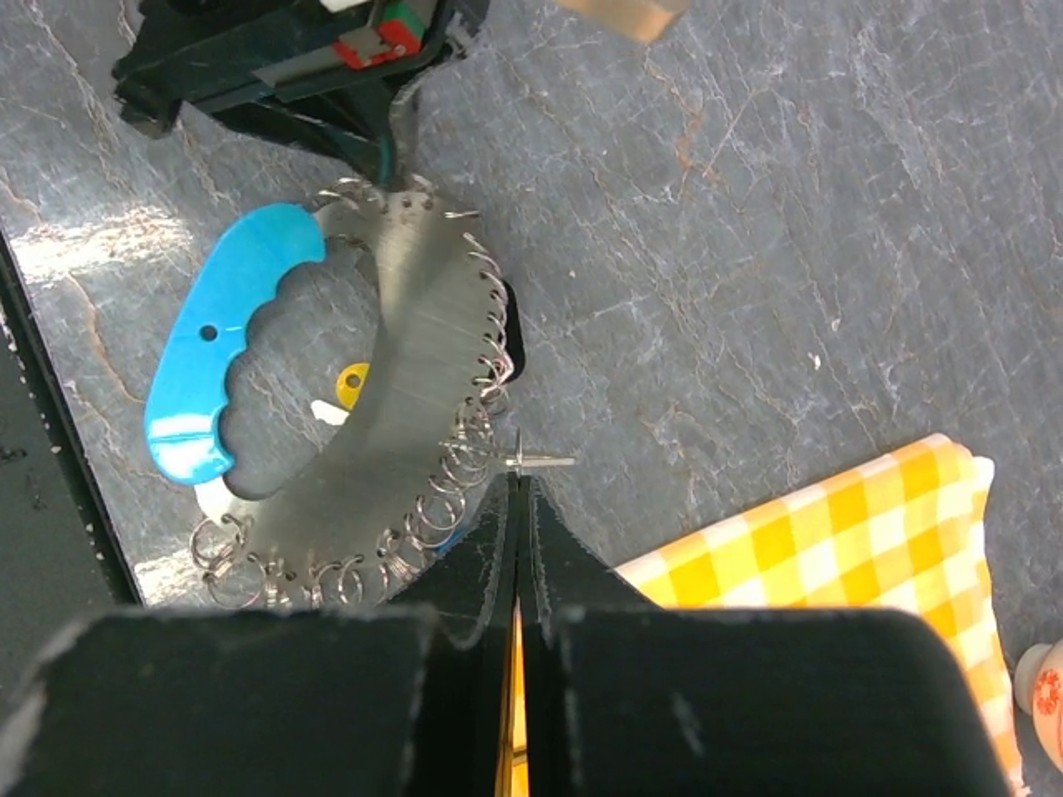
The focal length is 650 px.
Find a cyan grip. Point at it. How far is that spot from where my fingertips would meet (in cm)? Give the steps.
Where the fingertips would meet: at (520, 490), depth ≈ 14.9 cm
Cyan grip: at (230, 354), depth ≈ 25.8 cm
Forward = object depth − fingertip depth = 25.8 − 14.9 = 10.9 cm
Right of the fingertips ≈ -11.7 cm
Down from the fingertips ≈ -3.9 cm
Distance = √(forward² + right² + down²) = √(10.9² + (-11.7)² + (-3.9)²) = 16.5 cm
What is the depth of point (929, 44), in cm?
38.7
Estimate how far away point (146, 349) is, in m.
0.253
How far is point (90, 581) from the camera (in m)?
0.247
